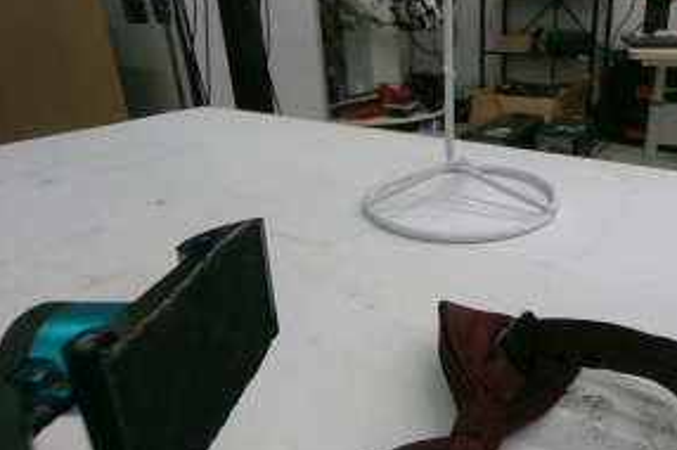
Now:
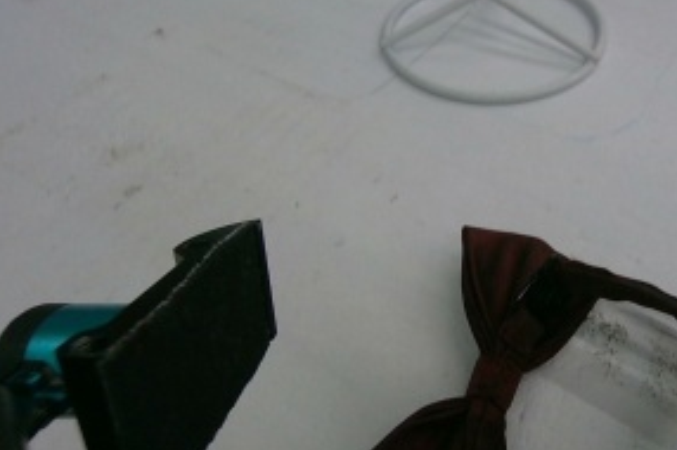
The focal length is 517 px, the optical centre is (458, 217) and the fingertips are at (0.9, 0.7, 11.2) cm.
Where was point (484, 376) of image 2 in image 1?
[465, 416]
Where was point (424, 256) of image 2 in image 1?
[400, 348]
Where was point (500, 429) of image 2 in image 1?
out of view
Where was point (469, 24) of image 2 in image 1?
[441, 196]
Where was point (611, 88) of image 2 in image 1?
[568, 232]
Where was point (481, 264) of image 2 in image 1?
[459, 332]
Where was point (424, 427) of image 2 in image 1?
out of view
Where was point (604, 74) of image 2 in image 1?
[560, 223]
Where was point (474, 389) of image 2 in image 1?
[455, 429]
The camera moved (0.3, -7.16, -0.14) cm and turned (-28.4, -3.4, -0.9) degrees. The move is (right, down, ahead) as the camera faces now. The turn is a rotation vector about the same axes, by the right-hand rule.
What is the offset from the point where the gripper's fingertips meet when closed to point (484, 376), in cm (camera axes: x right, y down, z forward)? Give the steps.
Match in image 1: (465, 416)
Lens distortion: small
Corrected for the turn = (465, 416) rotated by (28.4, 3.4, 0.9) degrees = (494, 151)
Disparity in y = 151 - 376 = -225 px
Pixels from centre = 151 - 217 = -66 px
Depth = (focal length * move down - pixels from centre * move ahead) / disparity = (517 * (-7.16) - (-66) * (-0.14)) / (-225) = (-3701.72 - 9.24) / (-225) = -3710.96 / (-225) = 16.5 cm
Right of the camera = (x - centre x) * depth / focal length = (484 - 458) * 16.5 / 517 = 0.8 cm
Down from the camera = (y - centre y) * depth / focal length = (376 - 217) * 16.5 / 517 = 5.1 cm
Offset = (right, down, depth) - fingertips = (0.8, 5.1, 16.5) - (0.9, 0.7, 11.2) = (-0.1, 4.4, 5.3) cm
Between the fingers? no
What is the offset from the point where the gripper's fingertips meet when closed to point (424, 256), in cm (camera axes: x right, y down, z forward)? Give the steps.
Match in image 1: (400, 348)
Lens distortion: small
Corrected for the turn = (400, 348) rotated by (28.4, 3.4, 0.9) degrees = (432, 86)
Disparity in y = 86 - 256 = -170 px
Pixels from centre = 86 - 217 = -131 px
Depth = (focal length * move down - pixels from centre * move ahead) / disparity = (517 * (-7.16) - (-131) * (-0.14)) / (-170) = (-3701.72 - 18.34) / (-170) = -3720.06 / (-170) = 21.9 cm
Right of the camera = (x - centre x) * depth / focal length = (424 - 458) * 21.9 / 517 = -1.4 cm
Down from the camera = (y - centre y) * depth / focal length = (256 - 217) * 21.9 / 517 = 1.7 cm
Offset = (right, down, depth) - fingertips = (-1.4, 1.7, 21.9) - (0.9, 0.7, 11.2) = (-2.3, 1.0, 10.7) cm
Between the fingers? no
